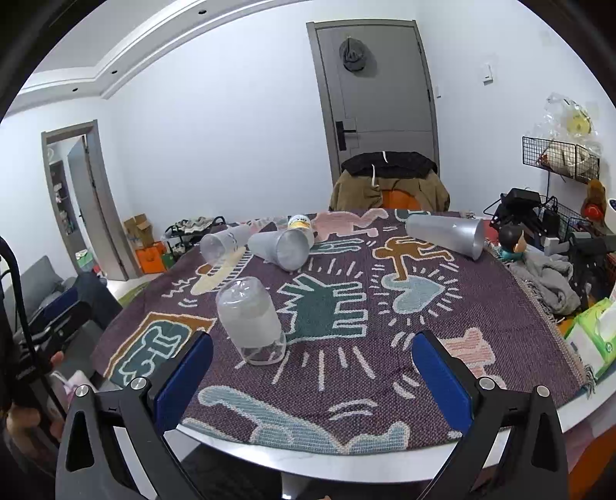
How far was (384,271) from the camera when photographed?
43.2 centimetres

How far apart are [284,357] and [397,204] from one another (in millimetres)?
1049

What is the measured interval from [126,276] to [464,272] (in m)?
3.35

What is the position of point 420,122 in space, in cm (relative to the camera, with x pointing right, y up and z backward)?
(83.8, 109.7, -145.3)

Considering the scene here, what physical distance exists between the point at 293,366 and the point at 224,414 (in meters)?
0.11

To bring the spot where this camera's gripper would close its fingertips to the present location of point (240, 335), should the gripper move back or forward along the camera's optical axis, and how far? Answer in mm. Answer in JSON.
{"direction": "forward", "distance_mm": 126}

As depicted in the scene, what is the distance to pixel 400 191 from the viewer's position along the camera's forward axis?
1.10 meters

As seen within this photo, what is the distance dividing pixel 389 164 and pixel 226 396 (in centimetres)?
118.2

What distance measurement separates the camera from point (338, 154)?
1684 millimetres

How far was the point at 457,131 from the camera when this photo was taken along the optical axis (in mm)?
1124

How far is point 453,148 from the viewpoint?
125.7cm

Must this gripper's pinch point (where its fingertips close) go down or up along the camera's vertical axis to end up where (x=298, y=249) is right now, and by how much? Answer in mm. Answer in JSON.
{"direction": "up", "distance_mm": 67}

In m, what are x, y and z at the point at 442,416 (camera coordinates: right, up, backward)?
(0.133, -0.155, -0.178)

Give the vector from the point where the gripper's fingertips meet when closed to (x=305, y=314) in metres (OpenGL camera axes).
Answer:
(-0.011, -0.041, -0.232)

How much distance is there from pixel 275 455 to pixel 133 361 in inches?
11.43

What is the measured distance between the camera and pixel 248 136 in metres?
1.69

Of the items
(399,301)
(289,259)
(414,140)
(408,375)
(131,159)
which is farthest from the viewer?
(131,159)

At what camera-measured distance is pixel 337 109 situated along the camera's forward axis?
4.920 ft

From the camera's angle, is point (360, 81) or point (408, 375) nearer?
point (408, 375)

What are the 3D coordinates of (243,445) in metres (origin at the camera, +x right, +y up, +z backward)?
(-0.071, -0.190, -0.187)

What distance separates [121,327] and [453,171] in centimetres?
185.5

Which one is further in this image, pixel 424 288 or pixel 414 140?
pixel 414 140

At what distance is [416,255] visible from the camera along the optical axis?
1.520 ft

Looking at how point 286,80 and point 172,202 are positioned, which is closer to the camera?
point 286,80

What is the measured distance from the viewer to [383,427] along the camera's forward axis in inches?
7.29

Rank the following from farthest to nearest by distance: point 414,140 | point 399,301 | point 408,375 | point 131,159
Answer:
point 131,159 > point 414,140 > point 399,301 > point 408,375

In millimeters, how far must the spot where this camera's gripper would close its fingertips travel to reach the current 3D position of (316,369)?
167
